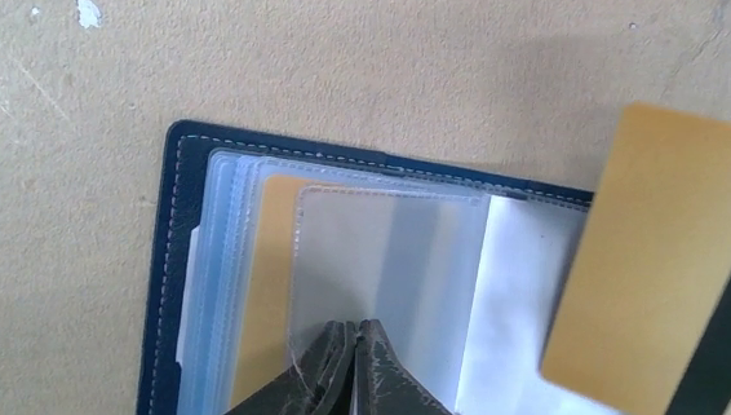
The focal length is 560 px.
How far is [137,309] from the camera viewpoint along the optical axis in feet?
0.488

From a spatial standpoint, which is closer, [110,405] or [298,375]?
[298,375]

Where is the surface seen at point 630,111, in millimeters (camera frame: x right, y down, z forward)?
(63, -23, 131)

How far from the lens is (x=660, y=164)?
0.424 feet

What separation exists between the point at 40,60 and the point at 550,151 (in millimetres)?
140

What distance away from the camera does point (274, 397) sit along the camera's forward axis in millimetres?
89

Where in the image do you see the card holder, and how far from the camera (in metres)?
[165,260], 0.145 metres

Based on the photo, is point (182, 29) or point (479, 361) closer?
point (182, 29)

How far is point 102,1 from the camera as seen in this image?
134 mm

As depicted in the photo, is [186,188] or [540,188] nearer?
[186,188]

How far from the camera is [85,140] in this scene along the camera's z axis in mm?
138

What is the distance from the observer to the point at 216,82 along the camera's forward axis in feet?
0.471

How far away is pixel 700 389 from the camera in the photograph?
0.138m

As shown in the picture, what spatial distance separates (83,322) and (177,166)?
0.049 metres

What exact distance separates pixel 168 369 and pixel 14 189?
5.9 cm

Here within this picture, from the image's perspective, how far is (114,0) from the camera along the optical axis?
0.135 m

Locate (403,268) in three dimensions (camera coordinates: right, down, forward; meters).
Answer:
(0.011, 0.017, 0.157)

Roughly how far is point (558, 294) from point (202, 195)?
110mm

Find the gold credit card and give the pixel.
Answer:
[668, 273]
